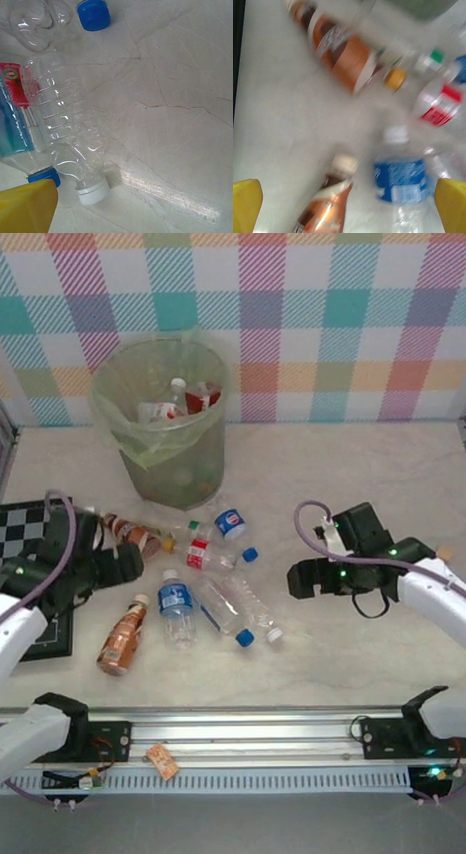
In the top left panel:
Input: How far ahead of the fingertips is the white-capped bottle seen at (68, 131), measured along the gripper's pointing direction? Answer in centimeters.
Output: 9.2 cm
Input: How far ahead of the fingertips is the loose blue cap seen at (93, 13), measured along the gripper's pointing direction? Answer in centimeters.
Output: 13.9 cm
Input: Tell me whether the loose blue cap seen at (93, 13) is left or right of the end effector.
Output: Left
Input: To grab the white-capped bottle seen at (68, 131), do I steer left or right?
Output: Left
